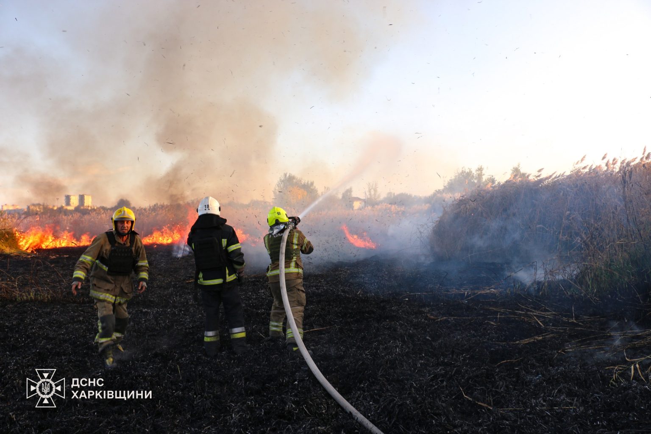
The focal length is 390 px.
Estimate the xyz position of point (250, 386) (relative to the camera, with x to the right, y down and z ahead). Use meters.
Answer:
(-0.84, 1.90, 4.34)

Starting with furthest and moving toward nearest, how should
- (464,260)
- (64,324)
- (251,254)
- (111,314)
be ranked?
(251,254), (464,260), (64,324), (111,314)

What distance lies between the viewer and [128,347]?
579 cm

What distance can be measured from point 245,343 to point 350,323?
2027 mm

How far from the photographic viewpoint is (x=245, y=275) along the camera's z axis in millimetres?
11633

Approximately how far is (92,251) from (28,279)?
7365 mm

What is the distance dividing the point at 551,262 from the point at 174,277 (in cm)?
996

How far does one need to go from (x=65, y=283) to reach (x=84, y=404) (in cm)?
734

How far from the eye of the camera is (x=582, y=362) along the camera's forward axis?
192 inches

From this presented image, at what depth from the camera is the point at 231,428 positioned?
3615mm

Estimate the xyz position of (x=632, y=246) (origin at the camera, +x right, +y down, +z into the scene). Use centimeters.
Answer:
(568, 54, 717)

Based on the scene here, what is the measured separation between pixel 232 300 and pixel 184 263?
880 cm

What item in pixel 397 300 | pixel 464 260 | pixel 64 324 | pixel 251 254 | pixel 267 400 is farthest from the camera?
pixel 251 254

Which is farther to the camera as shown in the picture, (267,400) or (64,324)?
(64,324)

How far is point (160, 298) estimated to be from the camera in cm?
891

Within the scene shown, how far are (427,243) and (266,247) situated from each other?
866 centimetres

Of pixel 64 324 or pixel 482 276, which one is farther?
pixel 482 276

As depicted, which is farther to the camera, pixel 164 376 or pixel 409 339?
pixel 409 339

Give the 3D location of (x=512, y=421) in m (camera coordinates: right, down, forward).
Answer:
(1.79, 1.96, 3.70)

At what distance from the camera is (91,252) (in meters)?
5.01

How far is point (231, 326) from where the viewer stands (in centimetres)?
554

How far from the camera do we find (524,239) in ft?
33.6

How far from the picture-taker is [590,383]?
14.2 ft
